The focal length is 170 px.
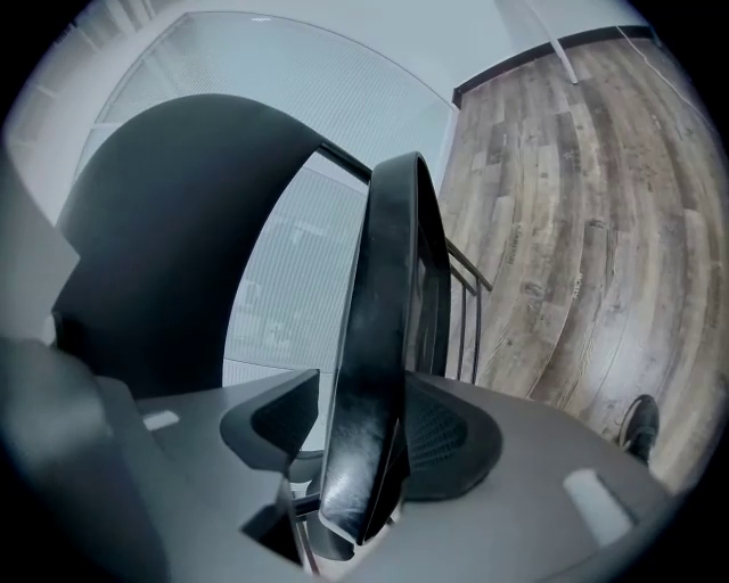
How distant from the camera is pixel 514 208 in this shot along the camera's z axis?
56.4 cm

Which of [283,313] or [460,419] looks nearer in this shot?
[460,419]

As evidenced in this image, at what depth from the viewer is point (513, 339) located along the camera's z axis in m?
0.489

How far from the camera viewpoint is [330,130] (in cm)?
69.9

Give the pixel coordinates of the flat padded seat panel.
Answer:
(383, 330)

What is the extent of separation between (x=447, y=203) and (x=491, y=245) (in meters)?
0.444

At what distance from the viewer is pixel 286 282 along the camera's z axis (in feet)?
2.783

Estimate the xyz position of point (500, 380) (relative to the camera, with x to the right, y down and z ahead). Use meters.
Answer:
(0.508, 0.342, 0.482)

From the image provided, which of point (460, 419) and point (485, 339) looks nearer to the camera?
point (460, 419)

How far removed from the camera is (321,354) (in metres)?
1.042

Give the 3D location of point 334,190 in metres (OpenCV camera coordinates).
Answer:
(-0.143, -0.503, 0.815)

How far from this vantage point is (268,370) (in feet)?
3.011

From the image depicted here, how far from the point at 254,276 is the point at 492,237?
3.751 ft

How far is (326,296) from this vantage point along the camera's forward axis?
95.2 cm

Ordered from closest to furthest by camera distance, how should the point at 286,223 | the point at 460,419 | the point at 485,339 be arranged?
the point at 460,419 → the point at 485,339 → the point at 286,223

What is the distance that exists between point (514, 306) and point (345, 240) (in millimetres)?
835

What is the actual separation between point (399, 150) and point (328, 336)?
1.216 metres

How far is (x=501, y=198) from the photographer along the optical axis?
0.620m
